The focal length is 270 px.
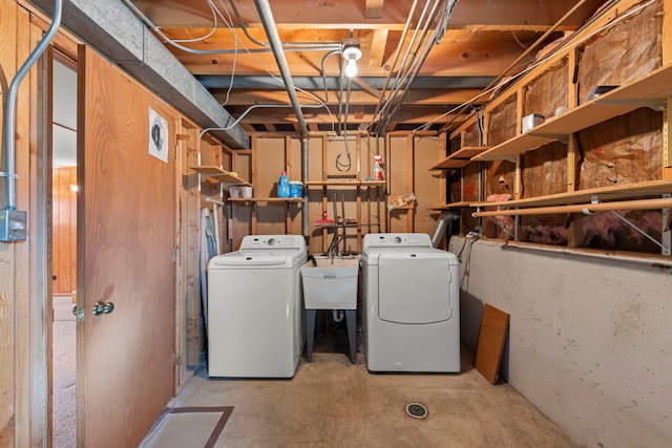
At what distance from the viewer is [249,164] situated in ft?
10.6

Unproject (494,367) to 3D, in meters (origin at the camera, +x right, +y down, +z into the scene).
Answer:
(1.20, 1.09, 2.01)

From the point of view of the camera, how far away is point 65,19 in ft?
3.75

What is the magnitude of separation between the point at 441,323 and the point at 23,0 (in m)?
2.84

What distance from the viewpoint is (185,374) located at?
2094 millimetres

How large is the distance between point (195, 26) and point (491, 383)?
10.1ft

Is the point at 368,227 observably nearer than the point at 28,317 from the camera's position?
No

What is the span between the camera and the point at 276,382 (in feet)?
6.78

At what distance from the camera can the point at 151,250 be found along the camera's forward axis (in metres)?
1.60

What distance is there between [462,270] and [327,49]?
2304mm

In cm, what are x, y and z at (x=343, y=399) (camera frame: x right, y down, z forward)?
(6, 124, 187)

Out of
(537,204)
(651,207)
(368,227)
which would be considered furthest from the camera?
(368,227)

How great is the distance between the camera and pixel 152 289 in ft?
5.30

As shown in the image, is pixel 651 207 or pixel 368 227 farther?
pixel 368 227

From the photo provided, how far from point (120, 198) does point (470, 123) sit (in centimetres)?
294

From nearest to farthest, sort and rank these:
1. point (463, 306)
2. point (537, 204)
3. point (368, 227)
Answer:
1. point (537, 204)
2. point (463, 306)
3. point (368, 227)

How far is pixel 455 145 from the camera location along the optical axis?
309cm

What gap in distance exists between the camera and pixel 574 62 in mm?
1504

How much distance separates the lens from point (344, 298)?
2230mm

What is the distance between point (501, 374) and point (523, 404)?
302 millimetres

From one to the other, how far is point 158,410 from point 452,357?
6.87 feet

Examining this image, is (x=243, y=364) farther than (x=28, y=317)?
Yes

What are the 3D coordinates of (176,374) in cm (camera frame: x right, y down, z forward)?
(-116, 109, 194)
